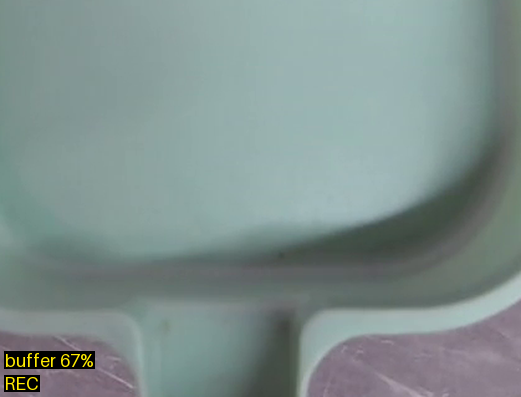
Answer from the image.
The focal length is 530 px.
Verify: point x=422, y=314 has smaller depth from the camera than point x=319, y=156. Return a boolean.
true
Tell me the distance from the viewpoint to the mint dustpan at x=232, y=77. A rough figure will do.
The mint dustpan at x=232, y=77 sits about 106 millimetres away.
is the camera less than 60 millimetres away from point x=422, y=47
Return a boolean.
false
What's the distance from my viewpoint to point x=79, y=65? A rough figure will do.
Looks like 104 millimetres.
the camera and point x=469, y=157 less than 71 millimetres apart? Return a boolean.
false
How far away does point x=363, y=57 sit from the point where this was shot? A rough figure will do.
105 millimetres.
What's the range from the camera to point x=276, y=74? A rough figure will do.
Its depth is about 106 millimetres.
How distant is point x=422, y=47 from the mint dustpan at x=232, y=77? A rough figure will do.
About 41 millimetres, straight-line.
